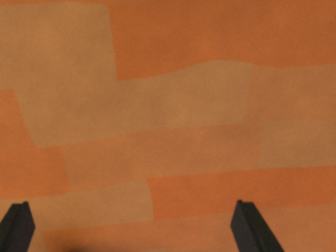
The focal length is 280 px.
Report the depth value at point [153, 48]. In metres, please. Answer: 0.163 m
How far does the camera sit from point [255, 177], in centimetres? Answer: 23.7 cm
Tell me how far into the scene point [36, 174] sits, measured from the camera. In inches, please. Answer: 8.0 in
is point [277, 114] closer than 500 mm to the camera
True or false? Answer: True
